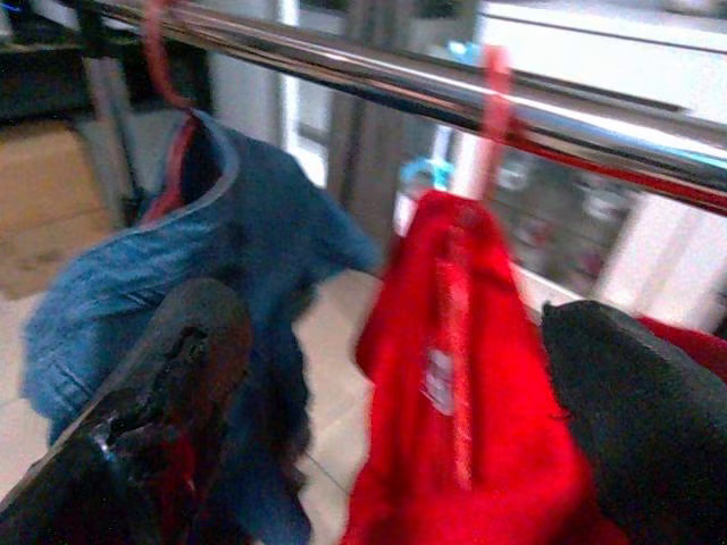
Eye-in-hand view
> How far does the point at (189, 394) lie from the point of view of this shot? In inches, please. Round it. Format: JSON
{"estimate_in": 3}
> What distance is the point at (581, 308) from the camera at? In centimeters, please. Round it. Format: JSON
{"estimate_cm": 10}
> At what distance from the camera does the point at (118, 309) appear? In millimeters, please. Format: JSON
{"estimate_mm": 238}
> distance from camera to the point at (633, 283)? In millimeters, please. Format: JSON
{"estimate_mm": 643}
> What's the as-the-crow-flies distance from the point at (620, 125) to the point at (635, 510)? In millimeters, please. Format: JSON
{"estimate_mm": 102}
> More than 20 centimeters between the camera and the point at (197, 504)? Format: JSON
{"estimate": false}
